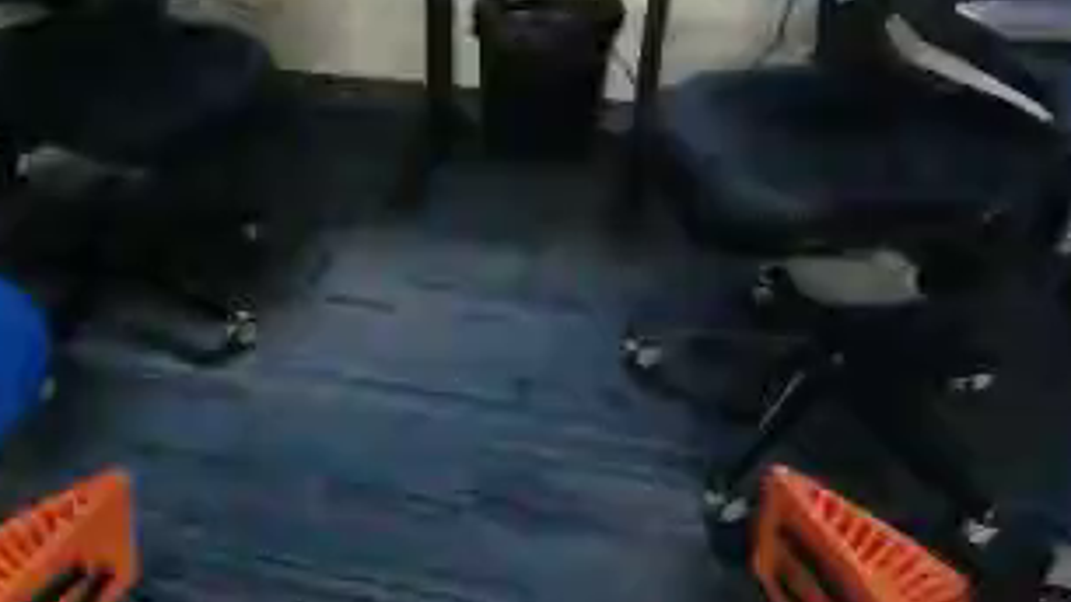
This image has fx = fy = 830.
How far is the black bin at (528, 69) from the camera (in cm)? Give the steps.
True size ≈ 30.5 cm
Edge pixels: (482, 68), (604, 73)
Size in the image = √((604 - 482)² + (73 - 68)²) = 122 px
Distance from the camera = focal length · true size / size in the image = 830 · 30.5 / 122 = 207.5 cm
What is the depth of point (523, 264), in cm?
182.3
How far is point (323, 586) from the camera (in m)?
1.181
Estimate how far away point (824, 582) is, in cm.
14.0
